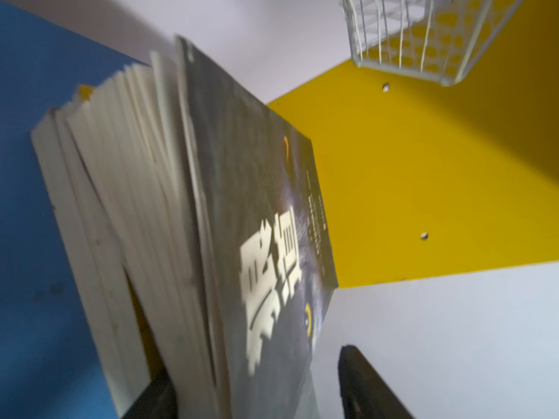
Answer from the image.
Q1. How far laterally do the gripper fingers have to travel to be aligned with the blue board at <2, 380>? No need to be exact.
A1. It comes to 0.08 meters left.

